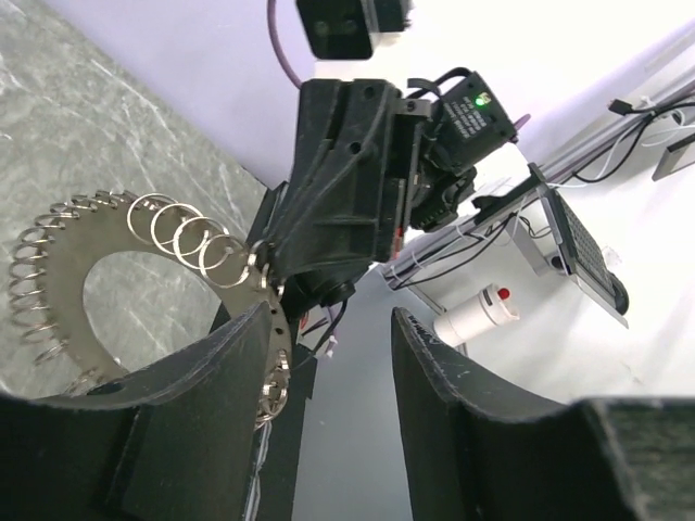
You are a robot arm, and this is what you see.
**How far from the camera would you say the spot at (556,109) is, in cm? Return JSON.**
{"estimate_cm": 72.0}

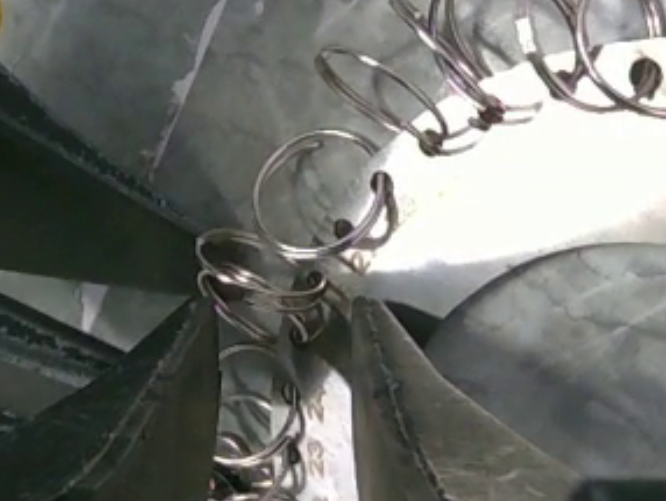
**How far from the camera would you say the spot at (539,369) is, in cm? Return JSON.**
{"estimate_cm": 14.1}

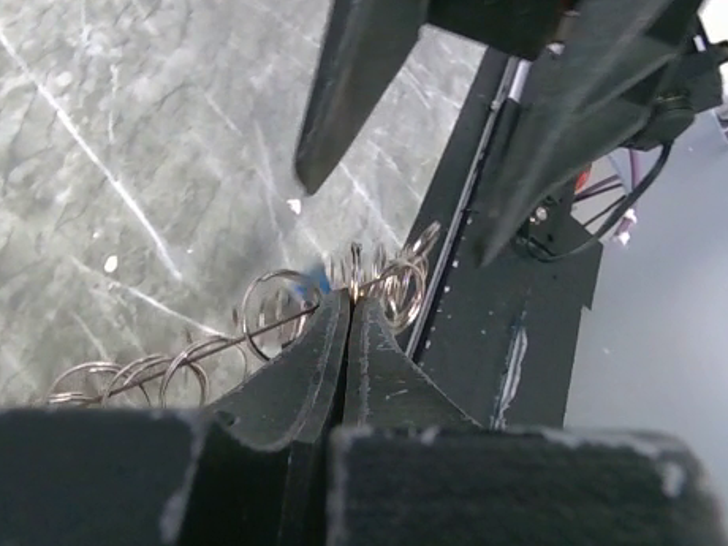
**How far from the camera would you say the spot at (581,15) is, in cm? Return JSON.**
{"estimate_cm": 12.7}

